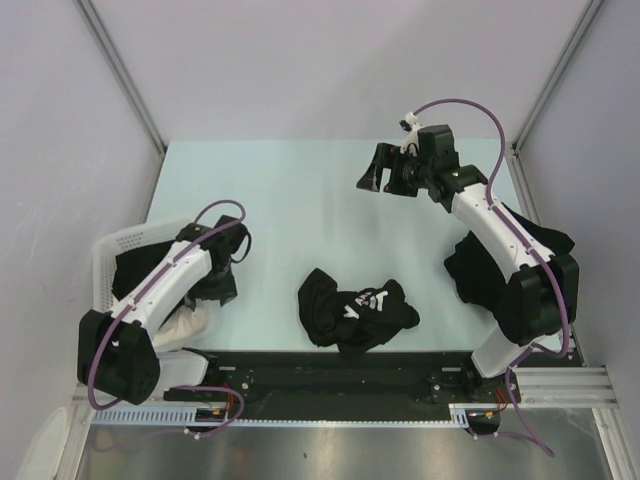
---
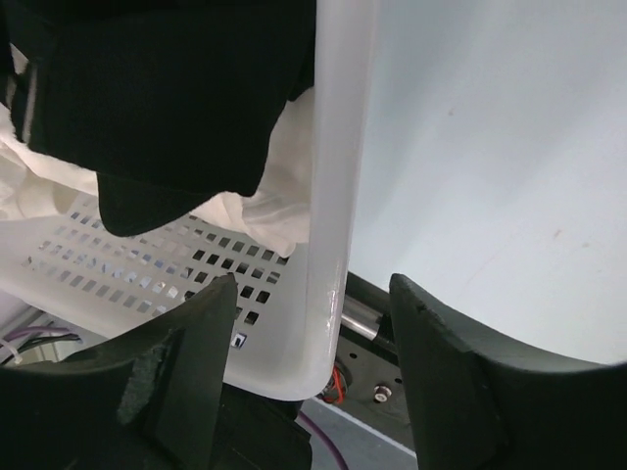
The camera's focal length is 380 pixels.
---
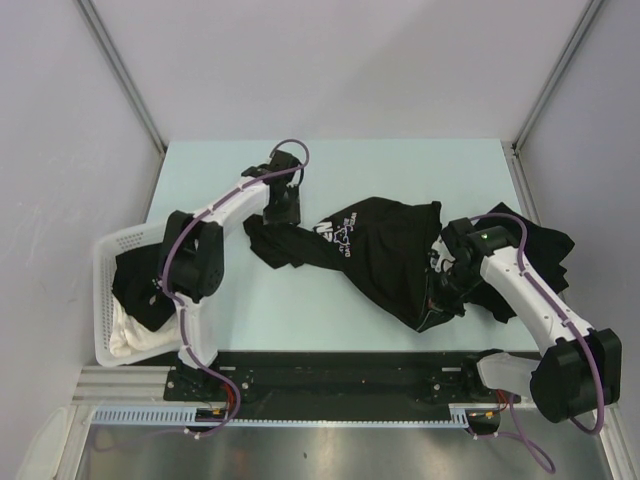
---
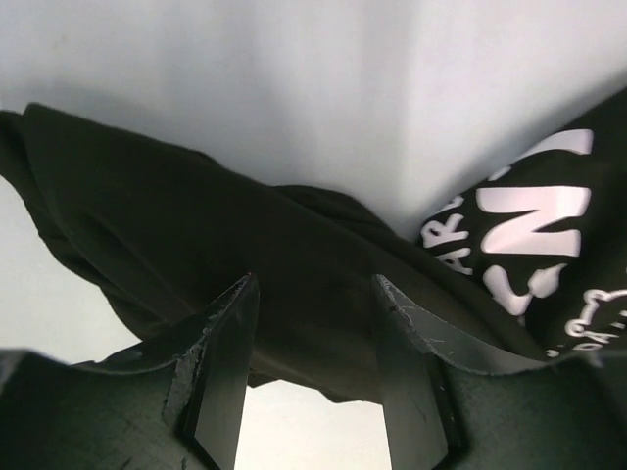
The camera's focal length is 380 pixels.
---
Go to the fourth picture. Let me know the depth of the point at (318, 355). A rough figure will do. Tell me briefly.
Roughly 165mm.
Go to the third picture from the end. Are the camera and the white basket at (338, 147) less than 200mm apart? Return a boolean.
True
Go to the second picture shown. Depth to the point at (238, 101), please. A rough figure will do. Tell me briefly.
Close to 103mm.
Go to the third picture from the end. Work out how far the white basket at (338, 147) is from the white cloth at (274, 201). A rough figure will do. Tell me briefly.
Straight line: 98mm.
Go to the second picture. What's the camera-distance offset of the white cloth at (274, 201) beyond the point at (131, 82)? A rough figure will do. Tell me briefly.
By about 95mm.
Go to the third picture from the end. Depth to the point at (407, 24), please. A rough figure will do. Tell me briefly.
Close to 171mm.
